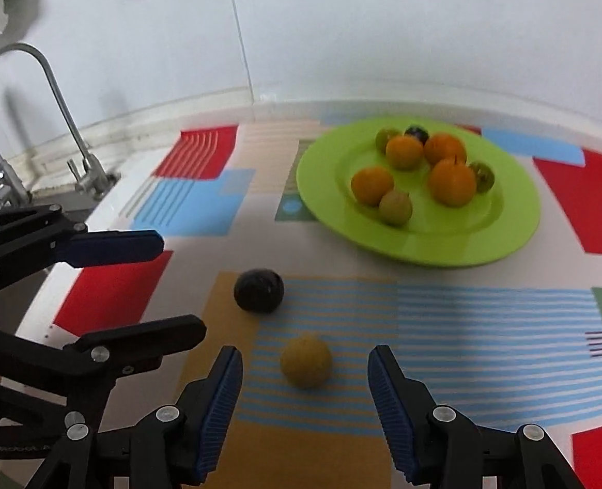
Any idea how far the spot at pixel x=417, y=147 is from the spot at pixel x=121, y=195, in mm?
Straight line: 334mm.
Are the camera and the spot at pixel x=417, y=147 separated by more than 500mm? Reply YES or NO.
NO
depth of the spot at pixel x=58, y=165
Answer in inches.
Around 18.3in.
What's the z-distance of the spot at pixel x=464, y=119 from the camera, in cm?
Maybe 31.8cm.
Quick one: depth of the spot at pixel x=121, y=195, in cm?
34.2cm or so.
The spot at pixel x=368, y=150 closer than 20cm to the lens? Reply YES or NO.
NO
